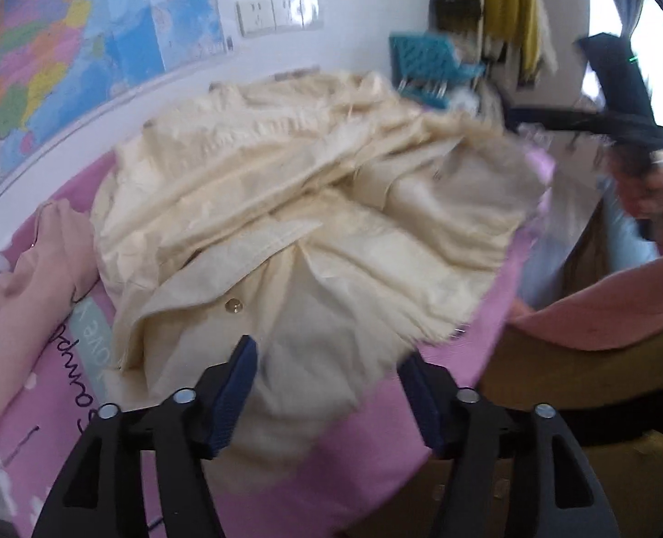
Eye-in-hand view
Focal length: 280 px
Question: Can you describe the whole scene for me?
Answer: A rumpled cream garment with a button is spread over a pink surface with printed writing, next to a pale pink piece of fabric. Two black gripper fingers reach in from the bottom edge, and another dark device is held up at the right. Behind are a colorful map and electrical outlets on a white wall, a blue plastic basket and some hanging clothes.

Question: Estimate the camera's range to the pink bed sheet near x=307, y=490. A rough figure will do.
Answer: 12cm from the camera.

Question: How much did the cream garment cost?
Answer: Can't tell from the photo.

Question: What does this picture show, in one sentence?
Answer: It shows a black gripper in front of a crumpled cream-colored garment lying on a pink covering in a room with a map on the wall.

